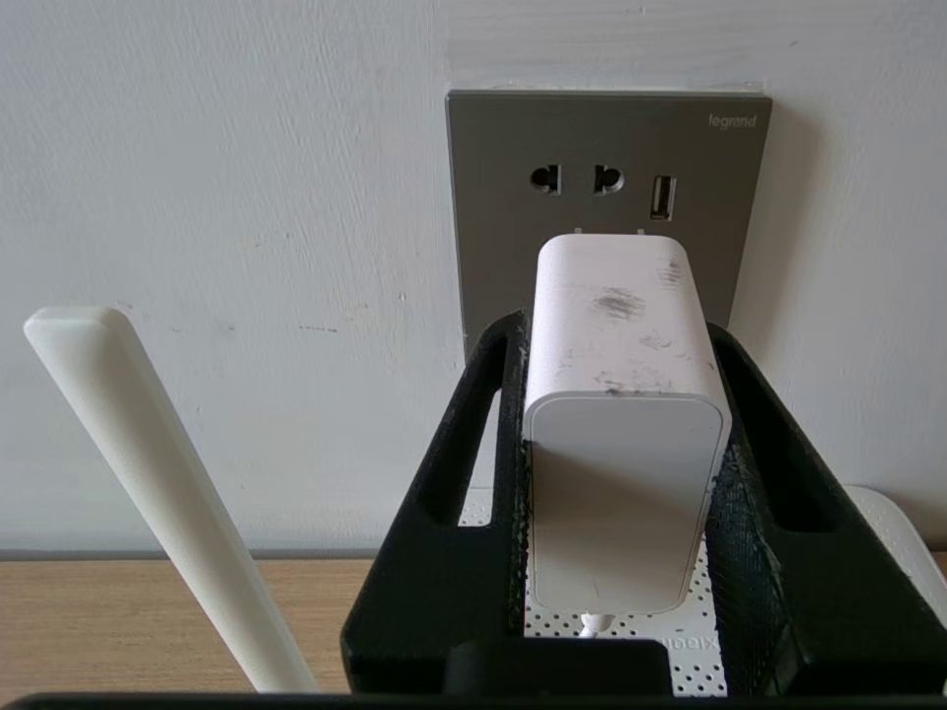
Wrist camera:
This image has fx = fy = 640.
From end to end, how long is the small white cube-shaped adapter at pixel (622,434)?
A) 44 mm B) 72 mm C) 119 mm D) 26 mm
B)
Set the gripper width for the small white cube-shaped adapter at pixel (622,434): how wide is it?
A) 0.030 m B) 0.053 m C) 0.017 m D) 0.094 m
A)
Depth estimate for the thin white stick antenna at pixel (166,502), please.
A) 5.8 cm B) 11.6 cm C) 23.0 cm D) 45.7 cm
B)
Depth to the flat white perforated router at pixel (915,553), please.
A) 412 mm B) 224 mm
B)
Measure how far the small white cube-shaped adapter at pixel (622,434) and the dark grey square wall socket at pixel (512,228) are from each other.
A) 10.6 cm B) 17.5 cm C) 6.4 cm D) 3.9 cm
A)
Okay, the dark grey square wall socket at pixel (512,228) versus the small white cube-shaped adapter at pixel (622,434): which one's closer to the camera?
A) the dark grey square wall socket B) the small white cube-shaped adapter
B)
